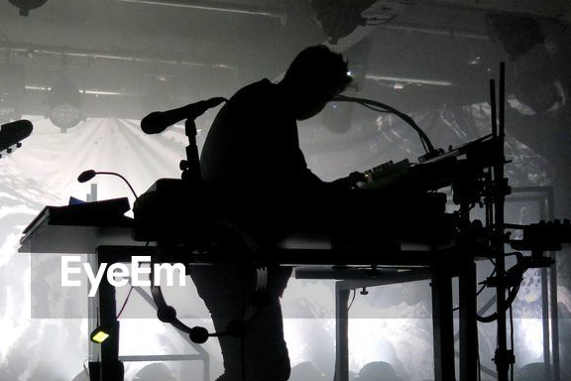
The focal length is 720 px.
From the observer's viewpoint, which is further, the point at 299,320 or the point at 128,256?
the point at 299,320

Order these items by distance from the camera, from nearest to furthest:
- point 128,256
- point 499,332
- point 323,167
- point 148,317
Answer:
point 128,256 → point 499,332 → point 148,317 → point 323,167

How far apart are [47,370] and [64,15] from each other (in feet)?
12.1

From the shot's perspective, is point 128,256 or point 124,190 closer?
point 128,256

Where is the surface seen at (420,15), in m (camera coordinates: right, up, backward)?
(1.32, 1.71, -7.51)

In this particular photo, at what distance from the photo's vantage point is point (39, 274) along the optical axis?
765 cm

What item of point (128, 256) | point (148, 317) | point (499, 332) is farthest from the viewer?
point (148, 317)

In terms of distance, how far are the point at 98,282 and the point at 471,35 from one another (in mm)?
6914

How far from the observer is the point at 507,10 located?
5.09m

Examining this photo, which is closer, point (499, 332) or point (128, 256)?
point (128, 256)

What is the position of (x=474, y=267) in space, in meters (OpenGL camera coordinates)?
(0.55, -0.23, -2.13)

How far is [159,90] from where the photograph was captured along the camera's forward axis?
8246mm

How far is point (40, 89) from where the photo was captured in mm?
8343

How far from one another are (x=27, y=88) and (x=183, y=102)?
5.90ft

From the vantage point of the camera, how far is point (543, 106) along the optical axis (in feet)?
23.6

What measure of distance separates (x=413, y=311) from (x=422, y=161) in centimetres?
612

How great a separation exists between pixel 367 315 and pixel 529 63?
3.21 m

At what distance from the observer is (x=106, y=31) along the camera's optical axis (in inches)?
298

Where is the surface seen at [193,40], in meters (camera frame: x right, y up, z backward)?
(-1.00, 1.61, -7.91)

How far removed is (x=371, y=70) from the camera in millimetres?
8522

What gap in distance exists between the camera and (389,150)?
29.9 feet

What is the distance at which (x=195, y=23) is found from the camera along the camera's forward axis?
758cm

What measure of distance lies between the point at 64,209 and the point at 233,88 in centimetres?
707
